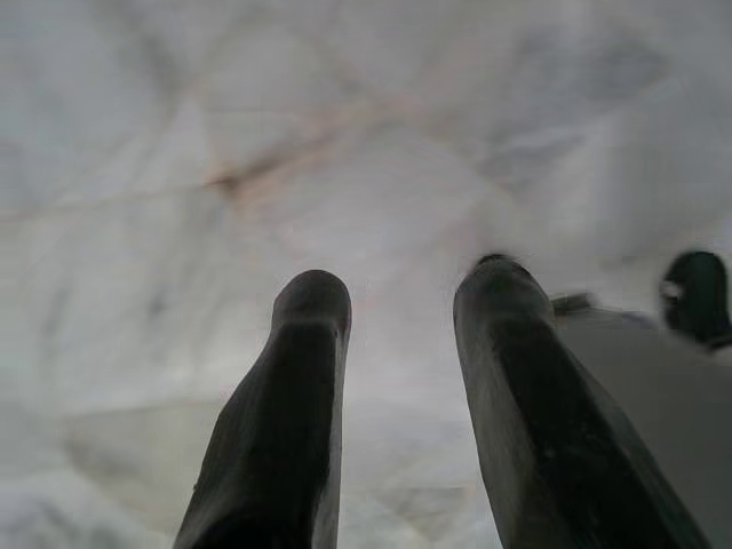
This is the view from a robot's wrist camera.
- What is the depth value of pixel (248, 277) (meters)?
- 0.654 m
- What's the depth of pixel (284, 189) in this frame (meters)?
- 0.629 m
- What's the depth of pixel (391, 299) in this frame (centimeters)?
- 63.2 cm
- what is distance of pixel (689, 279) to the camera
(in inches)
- 22.9 in
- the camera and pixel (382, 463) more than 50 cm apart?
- yes
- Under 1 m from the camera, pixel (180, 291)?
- yes
